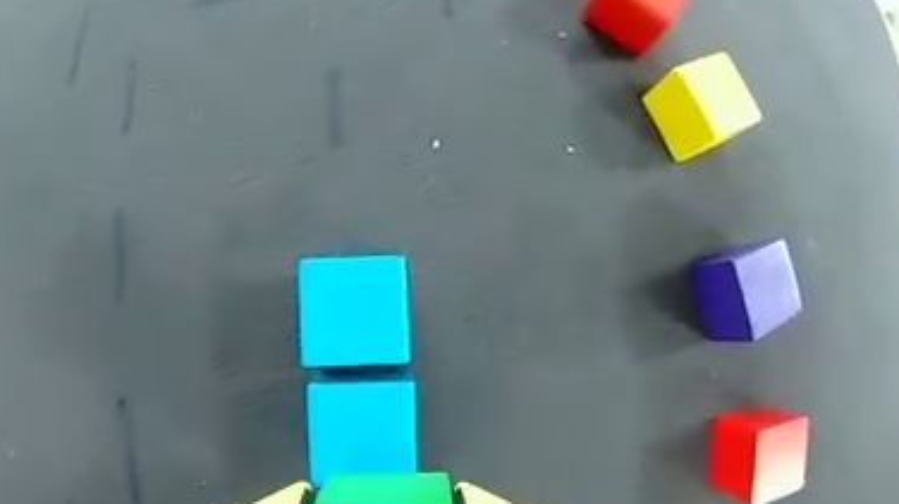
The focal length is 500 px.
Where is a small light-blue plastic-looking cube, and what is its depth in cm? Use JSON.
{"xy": [355, 314], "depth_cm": 13.8}
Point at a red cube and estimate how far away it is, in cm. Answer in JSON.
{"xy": [637, 1], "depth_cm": 14.5}
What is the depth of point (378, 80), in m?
0.17
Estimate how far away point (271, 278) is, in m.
0.17
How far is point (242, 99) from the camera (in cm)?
17.3
